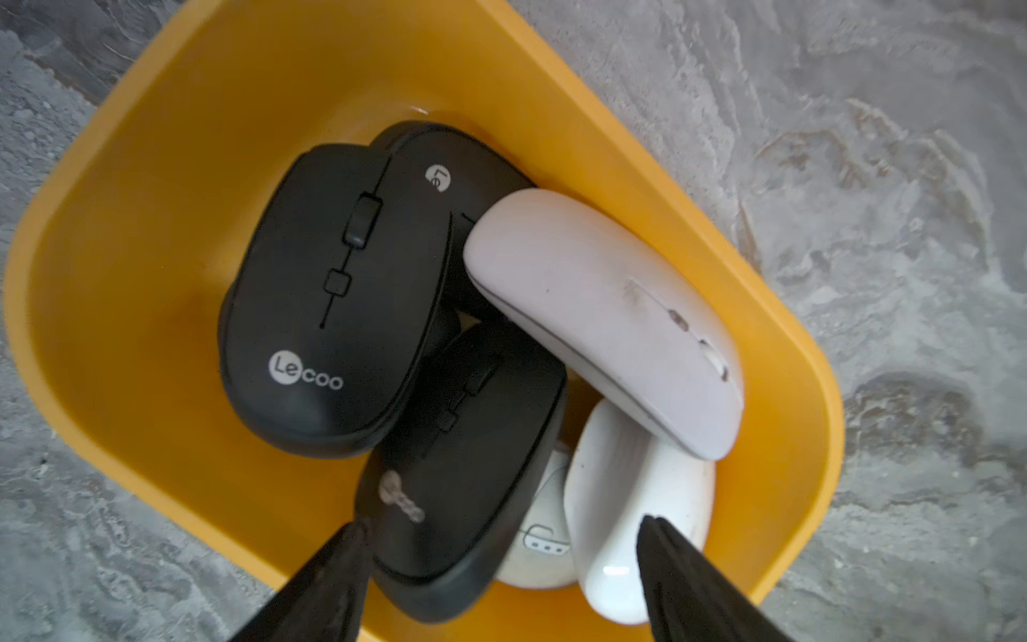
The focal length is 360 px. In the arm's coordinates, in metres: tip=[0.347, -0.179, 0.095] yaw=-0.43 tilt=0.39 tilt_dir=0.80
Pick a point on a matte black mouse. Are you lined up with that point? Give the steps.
Matte black mouse: pixel (462, 472)
Where the gripper would land: (499, 509)
Error right in the image ≈ -0.011 m
Error up in the image ≈ 0.007 m
Image right, in the arm's axes = (cos(yaw), sin(yaw)) = (cos(-0.43), sin(-0.43)) = (0.909, -0.417)
Image up, in the arm's axes = (-sin(yaw), cos(yaw)) = (0.417, 0.909)
Move = error right × image right + error up × image up = -0.011 × (0.909, -0.417) + 0.007 × (0.417, 0.909) = (-0.007, 0.011) m
Target = tip + move = (0.347, -0.179) + (-0.007, 0.011) = (0.340, -0.168) m
Distance to move = √((-0.007)² + 0.011²) = 0.013 m
Lined up (within 0.02 m)? 0.013 < 0.02, so yes
